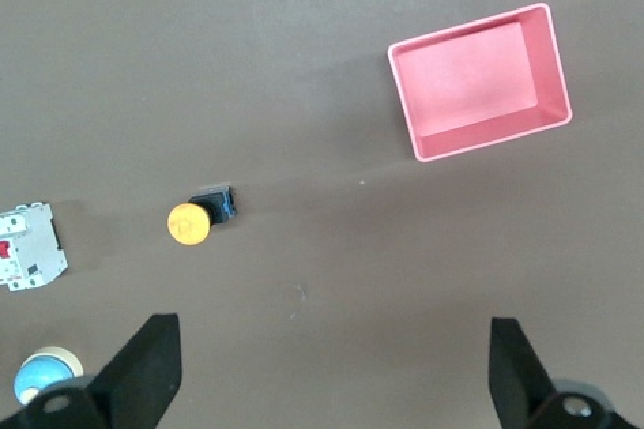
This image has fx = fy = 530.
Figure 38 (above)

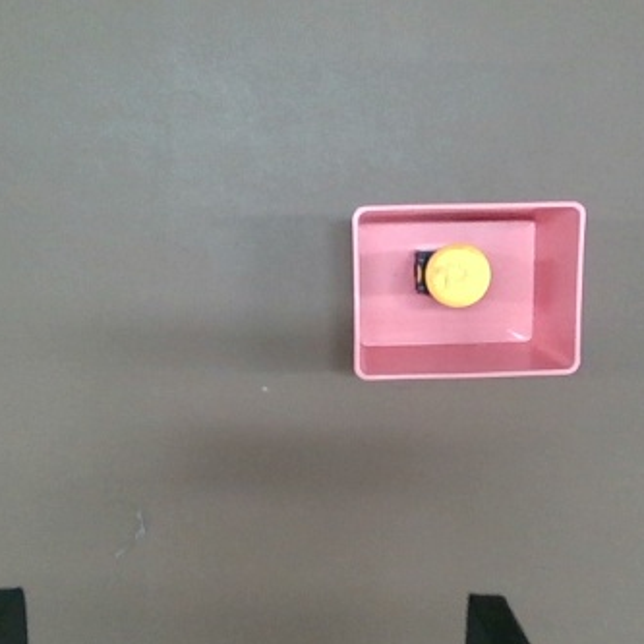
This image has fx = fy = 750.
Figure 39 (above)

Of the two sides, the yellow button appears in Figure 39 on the right.
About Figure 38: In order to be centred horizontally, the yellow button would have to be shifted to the right.
